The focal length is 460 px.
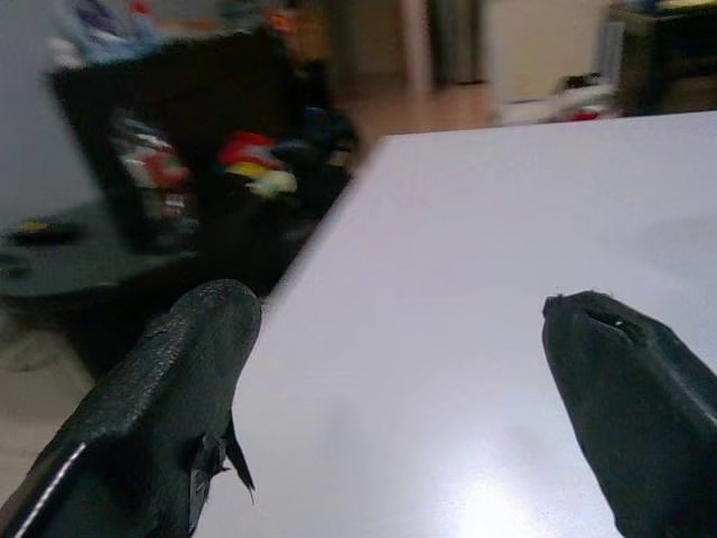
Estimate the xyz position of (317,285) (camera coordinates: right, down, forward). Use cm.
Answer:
(-3.8, 1.5, 39.4)

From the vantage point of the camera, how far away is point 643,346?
71mm

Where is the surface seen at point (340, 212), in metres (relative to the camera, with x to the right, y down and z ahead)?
(-0.024, -0.062, 0.509)

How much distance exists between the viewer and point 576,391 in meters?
0.09

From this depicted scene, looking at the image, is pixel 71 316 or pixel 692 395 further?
pixel 71 316

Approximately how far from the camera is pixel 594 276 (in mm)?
347

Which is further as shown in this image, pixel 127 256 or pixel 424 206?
pixel 127 256

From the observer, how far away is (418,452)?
0.24 meters

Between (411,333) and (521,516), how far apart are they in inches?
5.56

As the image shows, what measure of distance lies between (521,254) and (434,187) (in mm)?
171

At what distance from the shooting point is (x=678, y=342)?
2.84 inches

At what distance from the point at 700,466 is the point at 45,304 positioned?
103.0 centimetres

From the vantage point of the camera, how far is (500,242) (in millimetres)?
408

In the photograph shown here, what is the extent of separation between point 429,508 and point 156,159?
4.154 feet

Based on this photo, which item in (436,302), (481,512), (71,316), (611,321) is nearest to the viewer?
(611,321)

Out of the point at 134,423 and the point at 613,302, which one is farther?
the point at 613,302

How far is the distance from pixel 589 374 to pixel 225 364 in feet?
0.22

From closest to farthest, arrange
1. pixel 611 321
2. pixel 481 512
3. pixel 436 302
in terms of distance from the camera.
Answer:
pixel 611 321 → pixel 481 512 → pixel 436 302

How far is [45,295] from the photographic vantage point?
871 millimetres

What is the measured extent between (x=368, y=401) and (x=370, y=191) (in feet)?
1.05

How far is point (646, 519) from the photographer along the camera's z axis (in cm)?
7.0

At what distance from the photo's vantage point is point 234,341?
0.09 metres

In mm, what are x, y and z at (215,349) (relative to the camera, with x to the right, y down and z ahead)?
(-25, 14, 78)
